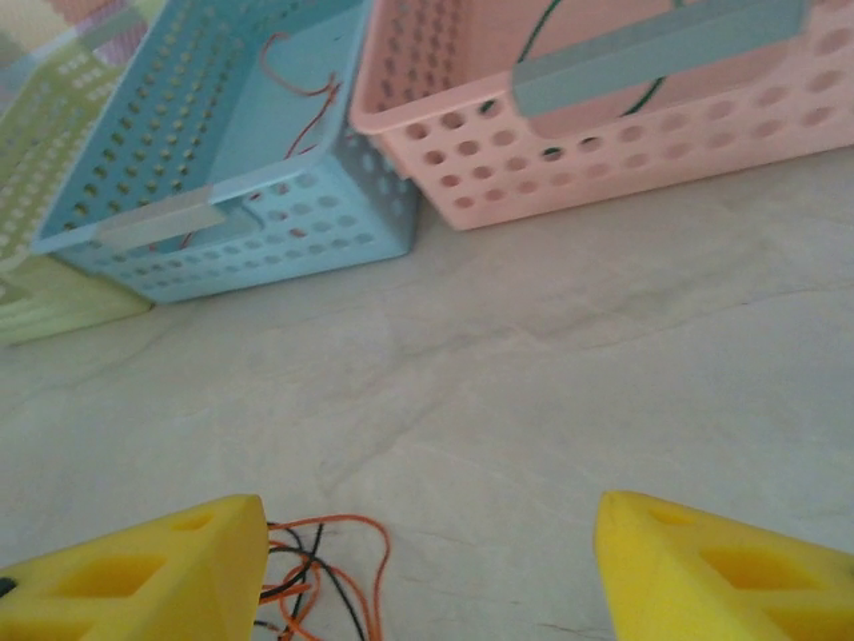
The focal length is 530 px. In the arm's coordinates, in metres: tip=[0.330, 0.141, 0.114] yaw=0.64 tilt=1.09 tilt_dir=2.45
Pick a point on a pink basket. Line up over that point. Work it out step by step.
Pink basket: pixel (437, 100)
Spot straight below the gripper: (564, 583)
Offset right in the picture ≈ -0.001 m
Offset up in the picture ≈ 0.141 m
Picture right, in the arm's axes = (cos(yaw), sin(yaw)) = (cos(0.64), sin(0.64)) = (0.802, 0.597)
Picture up, in the arm's axes = (-sin(yaw), cos(yaw)) = (-0.597, 0.802)
Move = offset right × picture right + offset up × picture up = -0.001 × (0.802, 0.597) + 0.141 × (-0.597, 0.802) = (-0.085, 0.112) m
New position = tip + move = (0.330, 0.141) + (-0.085, 0.112) = (0.245, 0.253) m
Length of the move = √((-0.085)² + 0.112²) = 0.141 m
Already lined up (within 0.02 m)? 0.141 ≥ 0.02, so no
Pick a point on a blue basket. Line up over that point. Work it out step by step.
Blue basket: pixel (182, 203)
Spot straight below the gripper: (564, 583)
Offset right in the picture ≈ -0.125 m
Offset up in the picture ≈ 0.150 m
Picture right, in the arm's axes = (cos(yaw), sin(yaw)) = (cos(0.64), sin(0.64)) = (0.802, 0.597)
Picture up, in the arm's axes = (-sin(yaw), cos(yaw)) = (-0.597, 0.802)
Move = offset right × picture right + offset up × picture up = -0.125 × (0.802, 0.597) + 0.150 × (-0.597, 0.802) = (-0.190, 0.046) m
New position = tip + move = (0.330, 0.141) + (-0.190, 0.046) = (0.140, 0.187) m
Length of the move = √((-0.190)² + 0.046²) = 0.195 m
Already lined up (within 0.02 m)? 0.195 ≥ 0.02, so no
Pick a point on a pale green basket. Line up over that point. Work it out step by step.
Pale green basket: pixel (48, 299)
Spot straight below the gripper: (564, 583)
Offset right in the picture ≈ -0.306 m
Offset up in the picture ≈ 0.184 m
Picture right, in the arm's axes = (cos(yaw), sin(yaw)) = (cos(0.64), sin(0.64)) = (0.802, 0.597)
Picture up, in the arm's axes = (-sin(yaw), cos(yaw)) = (-0.597, 0.802)
Move = offset right × picture right + offset up × picture up = -0.306 × (0.802, 0.597) + 0.184 × (-0.597, 0.802) = (-0.355, -0.035) m
New position = tip + move = (0.330, 0.141) + (-0.355, -0.035) = (-0.025, 0.106) m
Length of the move = √((-0.355)² + (-0.035)²) = 0.357 m
Already lined up (within 0.02 m)? 0.357 ≥ 0.02, so no
